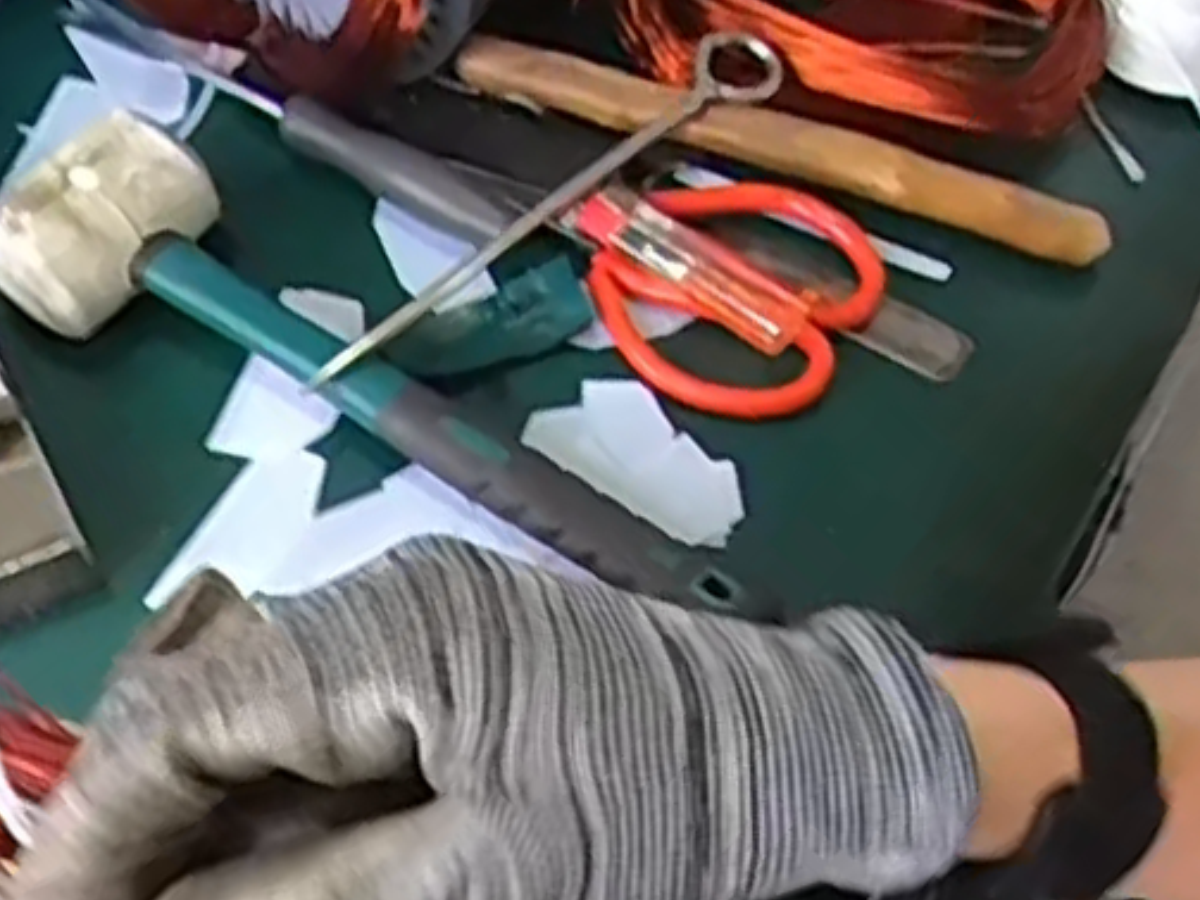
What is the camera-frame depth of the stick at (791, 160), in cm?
51.1
